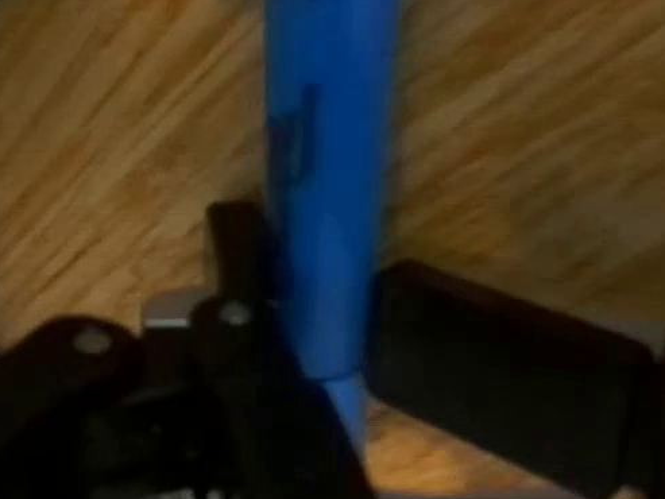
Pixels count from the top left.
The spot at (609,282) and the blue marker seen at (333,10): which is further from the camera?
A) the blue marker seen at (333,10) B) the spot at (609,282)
B
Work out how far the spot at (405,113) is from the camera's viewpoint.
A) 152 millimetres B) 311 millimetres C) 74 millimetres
A
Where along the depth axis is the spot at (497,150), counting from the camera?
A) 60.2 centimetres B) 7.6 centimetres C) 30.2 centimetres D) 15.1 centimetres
D
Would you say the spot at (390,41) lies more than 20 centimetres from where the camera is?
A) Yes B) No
B
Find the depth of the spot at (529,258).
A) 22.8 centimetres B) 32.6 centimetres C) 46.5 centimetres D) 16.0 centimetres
D
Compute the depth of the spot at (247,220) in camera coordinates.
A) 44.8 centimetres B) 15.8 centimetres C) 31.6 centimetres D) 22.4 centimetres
B
